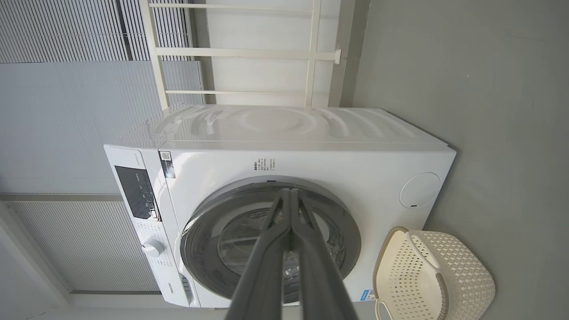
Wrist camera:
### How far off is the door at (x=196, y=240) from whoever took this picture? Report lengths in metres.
roughly 0.516 m

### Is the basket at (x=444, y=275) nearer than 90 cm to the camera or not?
yes

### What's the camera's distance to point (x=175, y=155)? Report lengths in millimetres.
roughly 448 mm

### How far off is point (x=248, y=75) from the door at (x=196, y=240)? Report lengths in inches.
roughly 33.3 in

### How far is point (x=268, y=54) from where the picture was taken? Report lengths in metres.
roughly 1.018 m

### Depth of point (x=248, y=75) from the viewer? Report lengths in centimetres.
roughly 109.8 cm

